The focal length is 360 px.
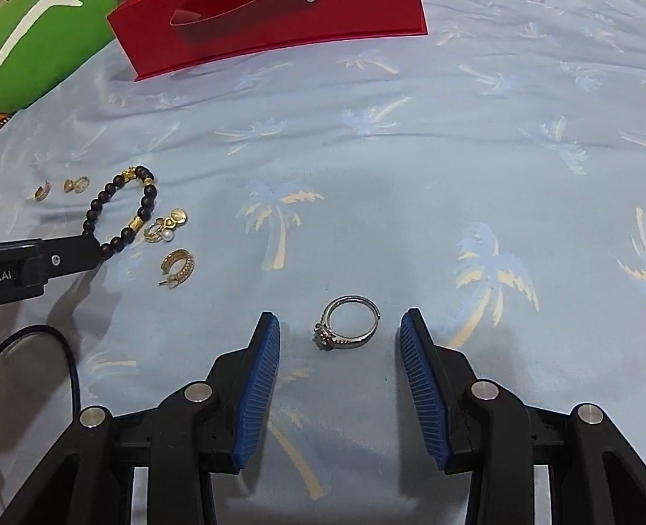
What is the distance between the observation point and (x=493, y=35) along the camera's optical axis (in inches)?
9.91

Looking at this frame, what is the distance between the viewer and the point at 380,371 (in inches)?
4.71

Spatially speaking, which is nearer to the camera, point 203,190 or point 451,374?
point 451,374

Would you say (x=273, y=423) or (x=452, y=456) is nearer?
(x=452, y=456)

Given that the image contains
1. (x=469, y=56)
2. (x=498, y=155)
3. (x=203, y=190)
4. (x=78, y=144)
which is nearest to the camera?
(x=498, y=155)

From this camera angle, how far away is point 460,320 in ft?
0.41

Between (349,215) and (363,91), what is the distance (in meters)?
0.11

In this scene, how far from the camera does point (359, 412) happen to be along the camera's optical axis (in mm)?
113

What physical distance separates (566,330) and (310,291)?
0.10 meters

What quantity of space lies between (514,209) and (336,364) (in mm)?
101

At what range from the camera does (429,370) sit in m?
0.09

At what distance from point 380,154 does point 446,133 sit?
0.04m

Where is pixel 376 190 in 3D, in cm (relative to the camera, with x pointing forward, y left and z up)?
(16.8, -2.5, 3.4)

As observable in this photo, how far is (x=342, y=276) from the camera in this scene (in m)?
0.14

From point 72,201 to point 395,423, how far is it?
0.845ft

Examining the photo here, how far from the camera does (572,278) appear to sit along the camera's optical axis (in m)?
0.12

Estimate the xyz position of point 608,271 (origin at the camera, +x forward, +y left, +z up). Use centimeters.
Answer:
(11.8, -11.8, -0.6)

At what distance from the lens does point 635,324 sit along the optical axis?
0.337 ft

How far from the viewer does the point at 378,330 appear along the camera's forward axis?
129mm

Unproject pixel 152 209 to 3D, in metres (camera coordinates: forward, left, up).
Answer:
(0.194, 0.099, 0.029)

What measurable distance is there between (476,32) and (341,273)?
27.1 cm

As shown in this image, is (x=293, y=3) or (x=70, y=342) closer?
(x=70, y=342)

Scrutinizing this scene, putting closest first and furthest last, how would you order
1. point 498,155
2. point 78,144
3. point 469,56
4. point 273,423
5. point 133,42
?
1. point 273,423
2. point 498,155
3. point 469,56
4. point 78,144
5. point 133,42
